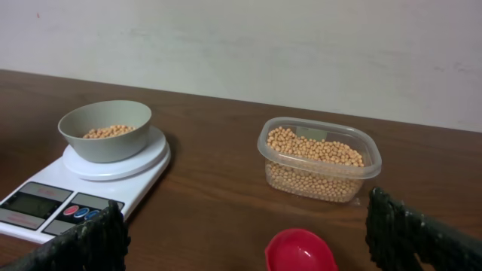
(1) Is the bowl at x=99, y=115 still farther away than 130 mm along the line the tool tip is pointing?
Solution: Yes.
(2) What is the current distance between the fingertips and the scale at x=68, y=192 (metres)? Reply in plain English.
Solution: The scale at x=68, y=192 sits 0.300 m from the gripper's fingertips.
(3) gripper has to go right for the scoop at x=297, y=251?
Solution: Yes.
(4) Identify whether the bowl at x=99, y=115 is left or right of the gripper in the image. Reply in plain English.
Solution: The bowl at x=99, y=115 is positioned to the gripper's left.
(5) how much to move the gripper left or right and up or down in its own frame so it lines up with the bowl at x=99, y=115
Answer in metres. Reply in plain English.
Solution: The sideways and vertical offset from the gripper's axis to the bowl at x=99, y=115 is 0.221 m left and 0.061 m down.
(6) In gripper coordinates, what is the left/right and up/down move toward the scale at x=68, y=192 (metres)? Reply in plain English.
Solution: To center the scale at x=68, y=192 on the tool axis, the gripper moves 0.214 m left and 0.120 m down.
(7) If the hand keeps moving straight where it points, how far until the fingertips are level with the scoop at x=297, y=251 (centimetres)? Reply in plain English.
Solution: The axial distance from the jaws to the scoop at x=297, y=251 is 10.9 cm.
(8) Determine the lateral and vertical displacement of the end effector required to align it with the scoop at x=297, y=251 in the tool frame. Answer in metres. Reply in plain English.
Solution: To line the gripper up with the scoop at x=297, y=251 in its own frame, it should move 0.060 m right and 0.146 m down.
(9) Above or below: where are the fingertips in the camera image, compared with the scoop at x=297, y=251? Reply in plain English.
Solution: In the camera image, the fingertips are above the scoop at x=297, y=251.
